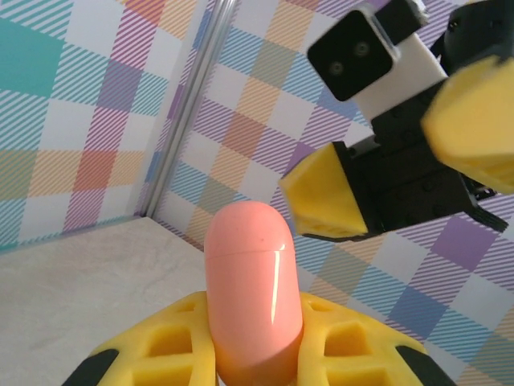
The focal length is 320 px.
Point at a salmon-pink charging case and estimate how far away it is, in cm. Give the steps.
Position in the image: (253, 281)
Edges: (207, 297), (299, 291)
Size in the image = sqrt((299 - 207)^2 + (297 - 291)^2) = 92 px
True size: about 2.0 cm
Depth = focal length * true size / size in the image = 320 * 2.0 / 92 = 7.0 cm
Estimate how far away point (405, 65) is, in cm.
17.2
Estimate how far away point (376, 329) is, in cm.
6.6
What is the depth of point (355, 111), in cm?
67.5
